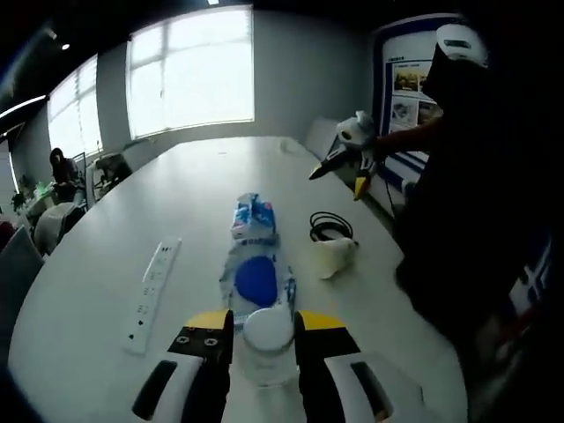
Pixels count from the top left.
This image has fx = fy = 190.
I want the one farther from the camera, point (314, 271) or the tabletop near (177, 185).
Probably the tabletop near (177, 185).
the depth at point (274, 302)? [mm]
Close to 297 mm.
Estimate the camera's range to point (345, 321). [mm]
About 271 mm.
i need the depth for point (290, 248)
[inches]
16.6 in.
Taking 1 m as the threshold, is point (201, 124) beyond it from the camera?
Yes
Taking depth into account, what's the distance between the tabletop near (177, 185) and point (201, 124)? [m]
1.803 m
